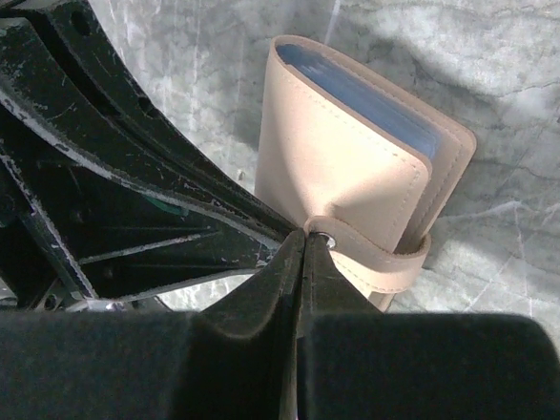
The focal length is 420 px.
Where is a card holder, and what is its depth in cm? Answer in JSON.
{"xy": [366, 155], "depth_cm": 12.6}
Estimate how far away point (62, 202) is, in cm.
13.3
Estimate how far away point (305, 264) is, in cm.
11.0
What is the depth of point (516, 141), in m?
0.115
